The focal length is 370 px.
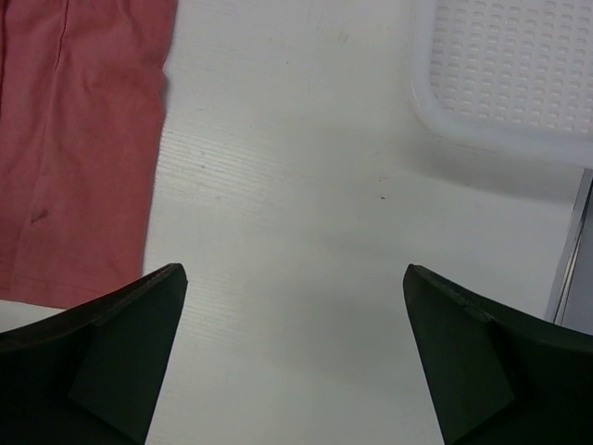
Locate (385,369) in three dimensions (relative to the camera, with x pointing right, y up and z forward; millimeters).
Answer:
(82, -131, 321)

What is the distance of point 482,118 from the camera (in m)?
0.32

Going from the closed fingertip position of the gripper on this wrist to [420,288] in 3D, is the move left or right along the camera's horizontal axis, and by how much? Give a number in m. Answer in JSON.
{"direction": "right", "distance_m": 0.045}

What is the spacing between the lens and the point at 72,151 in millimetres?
305

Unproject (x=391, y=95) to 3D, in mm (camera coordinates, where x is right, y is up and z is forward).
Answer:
(86, 110, 317)

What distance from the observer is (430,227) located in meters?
0.32

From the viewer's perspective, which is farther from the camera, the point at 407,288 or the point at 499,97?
the point at 499,97

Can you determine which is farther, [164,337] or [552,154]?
[552,154]

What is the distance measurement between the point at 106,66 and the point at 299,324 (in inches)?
10.84

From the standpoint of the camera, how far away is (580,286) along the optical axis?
0.34 m

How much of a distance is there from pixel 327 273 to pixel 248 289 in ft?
0.23

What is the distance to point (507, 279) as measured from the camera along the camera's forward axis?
32.4cm

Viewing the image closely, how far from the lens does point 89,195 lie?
30.5cm

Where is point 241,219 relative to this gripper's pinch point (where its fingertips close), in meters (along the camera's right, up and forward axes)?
(-0.044, 0.022, 0.164)

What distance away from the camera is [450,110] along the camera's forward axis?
0.32 metres

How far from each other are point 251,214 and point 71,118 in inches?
6.76

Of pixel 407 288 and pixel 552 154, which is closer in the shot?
pixel 407 288

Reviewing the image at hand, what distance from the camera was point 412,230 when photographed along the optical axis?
1.049 ft

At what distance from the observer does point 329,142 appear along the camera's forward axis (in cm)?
31.6

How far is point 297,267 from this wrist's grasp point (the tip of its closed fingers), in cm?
16.8

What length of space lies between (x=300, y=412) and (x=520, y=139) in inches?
12.15

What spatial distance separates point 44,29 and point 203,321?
0.916ft

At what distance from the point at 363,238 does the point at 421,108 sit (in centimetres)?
12.4

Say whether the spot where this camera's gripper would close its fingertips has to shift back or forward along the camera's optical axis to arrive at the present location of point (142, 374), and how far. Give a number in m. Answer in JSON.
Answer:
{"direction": "back", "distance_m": 0.041}

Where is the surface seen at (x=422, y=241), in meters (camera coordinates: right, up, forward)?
(0.113, -0.018, 0.320)
